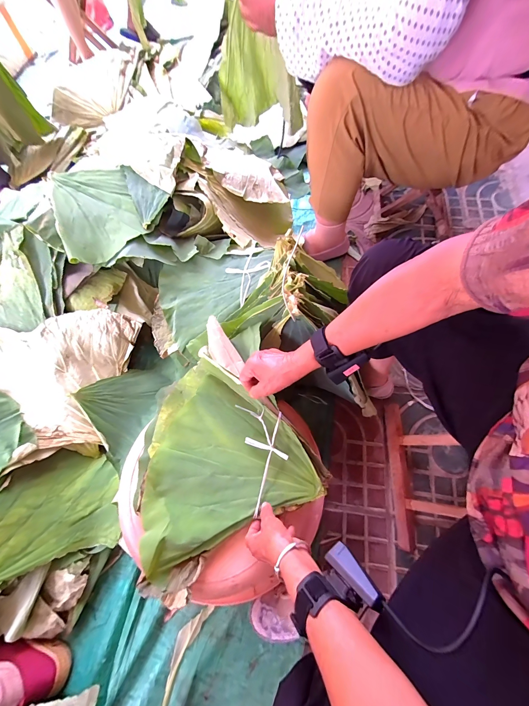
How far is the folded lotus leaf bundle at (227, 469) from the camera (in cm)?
50.9
